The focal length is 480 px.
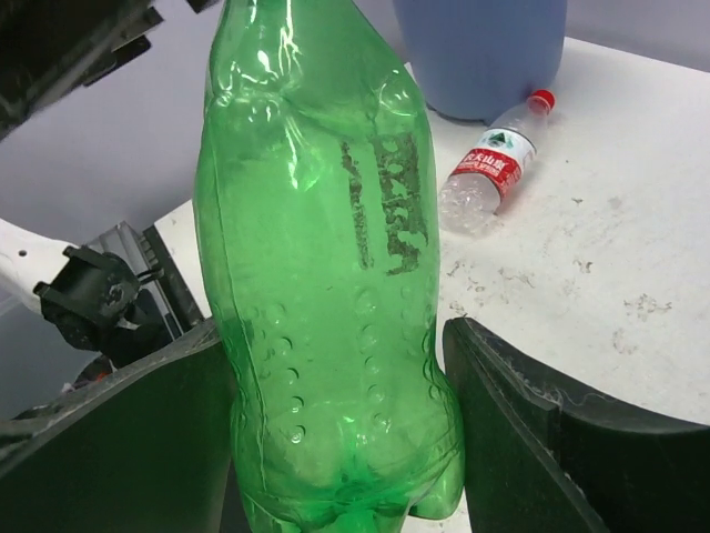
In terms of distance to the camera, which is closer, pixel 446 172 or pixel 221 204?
pixel 221 204

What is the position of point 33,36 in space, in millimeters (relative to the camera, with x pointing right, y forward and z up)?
(-111, 164, 79)

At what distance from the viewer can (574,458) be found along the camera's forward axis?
0.215ft

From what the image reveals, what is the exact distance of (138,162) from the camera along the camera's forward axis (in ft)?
2.449

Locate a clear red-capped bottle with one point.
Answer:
(488,167)

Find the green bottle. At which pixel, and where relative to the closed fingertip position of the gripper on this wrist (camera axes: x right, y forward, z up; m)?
[333,255], offset (-0.002, -0.051, 0.020)

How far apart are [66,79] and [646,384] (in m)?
0.441

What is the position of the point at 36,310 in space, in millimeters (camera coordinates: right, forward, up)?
(-317, 475, -44)

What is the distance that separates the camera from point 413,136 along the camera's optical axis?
0.333 ft

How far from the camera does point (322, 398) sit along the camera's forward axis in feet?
0.341

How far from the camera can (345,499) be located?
106 mm

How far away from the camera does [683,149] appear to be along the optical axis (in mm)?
543

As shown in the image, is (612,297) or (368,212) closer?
(368,212)

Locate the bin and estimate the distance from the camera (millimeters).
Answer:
(483, 44), 571 millimeters

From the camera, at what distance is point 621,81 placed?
65.3cm

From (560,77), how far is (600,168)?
8.29 inches

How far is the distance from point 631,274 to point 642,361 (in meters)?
0.094

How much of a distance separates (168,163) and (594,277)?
63.9 cm

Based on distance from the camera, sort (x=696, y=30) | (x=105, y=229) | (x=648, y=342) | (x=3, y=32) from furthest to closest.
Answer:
(x=105, y=229) > (x=696, y=30) > (x=648, y=342) > (x=3, y=32)

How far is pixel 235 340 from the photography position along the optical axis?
0.105 metres
